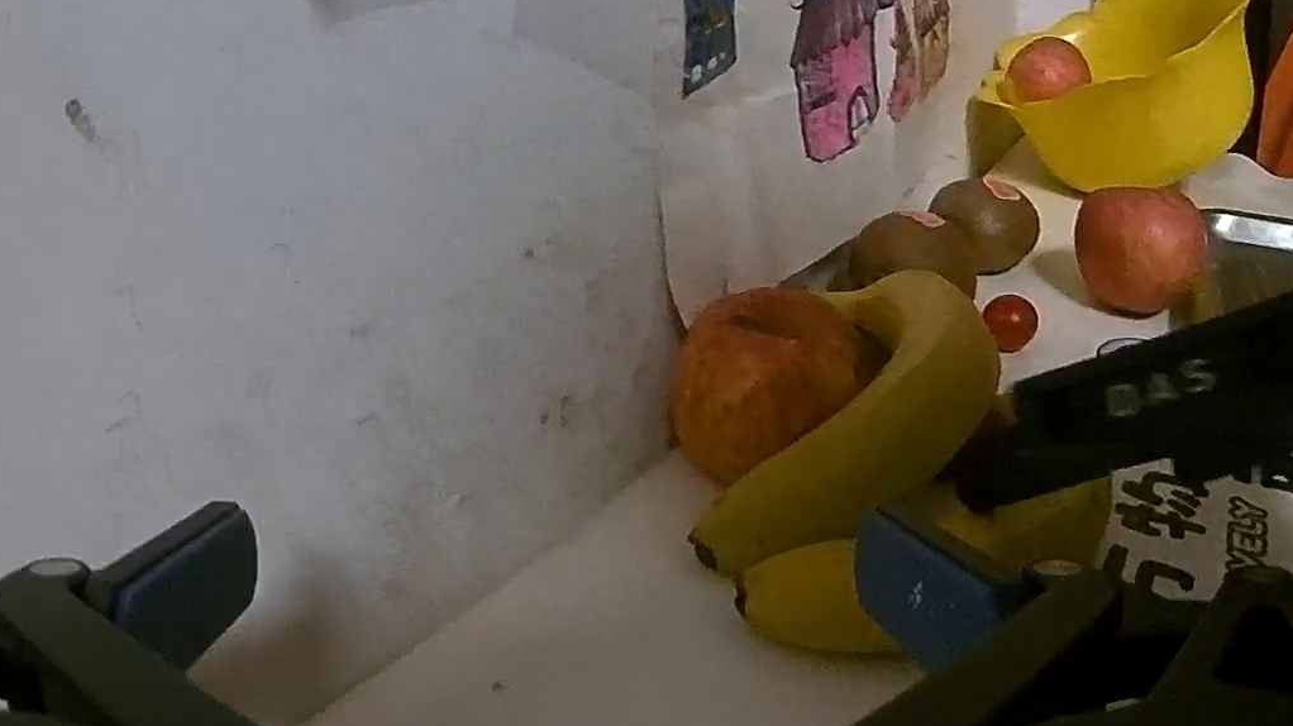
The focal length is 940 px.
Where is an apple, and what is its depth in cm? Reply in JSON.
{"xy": [769, 363], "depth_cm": 27.0}
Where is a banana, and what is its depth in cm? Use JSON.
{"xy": [910, 420], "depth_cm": 24.8}
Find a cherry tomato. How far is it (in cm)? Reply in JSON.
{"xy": [1015, 305], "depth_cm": 36.7}
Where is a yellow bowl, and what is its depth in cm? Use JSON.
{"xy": [1163, 105], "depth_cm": 46.7}
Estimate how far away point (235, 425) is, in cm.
18.3
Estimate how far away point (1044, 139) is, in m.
0.548
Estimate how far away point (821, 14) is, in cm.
36.0
